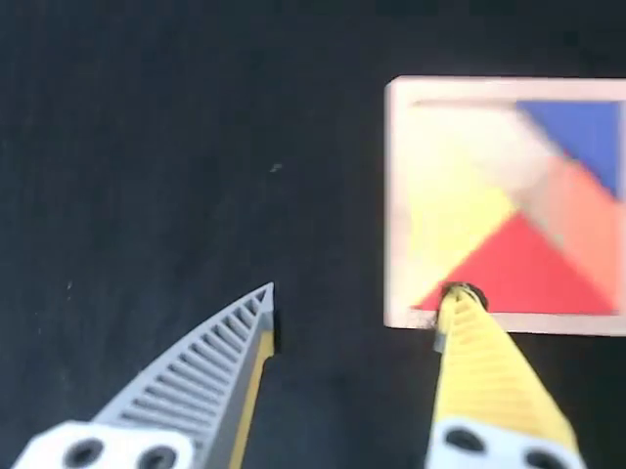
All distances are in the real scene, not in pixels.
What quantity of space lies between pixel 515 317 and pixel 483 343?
4.72 inches

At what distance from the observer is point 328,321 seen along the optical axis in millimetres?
217

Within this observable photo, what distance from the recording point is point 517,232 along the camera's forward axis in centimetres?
20.8

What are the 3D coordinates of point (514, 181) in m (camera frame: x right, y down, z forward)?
(0.100, -0.022, 0.209)

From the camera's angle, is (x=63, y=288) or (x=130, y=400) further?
(x=63, y=288)

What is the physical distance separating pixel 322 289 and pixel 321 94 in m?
0.095

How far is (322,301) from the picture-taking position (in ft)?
0.711

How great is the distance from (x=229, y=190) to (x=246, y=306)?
10.9cm

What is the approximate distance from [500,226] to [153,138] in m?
0.171

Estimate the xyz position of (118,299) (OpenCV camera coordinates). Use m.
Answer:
(-0.091, 0.035, 0.221)

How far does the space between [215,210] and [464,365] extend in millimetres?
149

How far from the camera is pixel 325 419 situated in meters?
0.218

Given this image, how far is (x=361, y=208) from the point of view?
21.4cm

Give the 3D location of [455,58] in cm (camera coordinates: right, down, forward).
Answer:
(7.2, -8.1, 21.1)

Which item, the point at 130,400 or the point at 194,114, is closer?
the point at 130,400

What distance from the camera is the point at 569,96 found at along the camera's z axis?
20.7cm

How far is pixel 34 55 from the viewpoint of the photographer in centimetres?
22.0

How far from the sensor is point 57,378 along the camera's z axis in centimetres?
22.4

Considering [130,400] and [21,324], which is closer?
[130,400]

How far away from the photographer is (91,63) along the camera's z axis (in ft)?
0.718

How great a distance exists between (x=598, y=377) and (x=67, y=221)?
0.878ft
